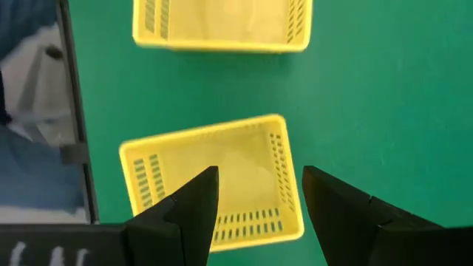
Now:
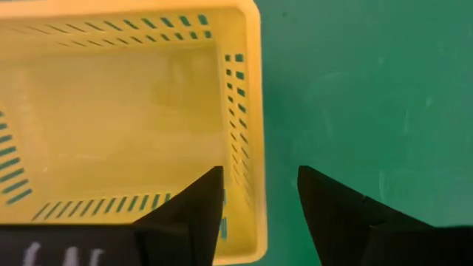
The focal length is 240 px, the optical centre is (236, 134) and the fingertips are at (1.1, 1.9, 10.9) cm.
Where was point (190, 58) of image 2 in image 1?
[251, 136]
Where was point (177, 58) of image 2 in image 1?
[243, 138]
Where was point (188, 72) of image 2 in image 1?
[250, 144]
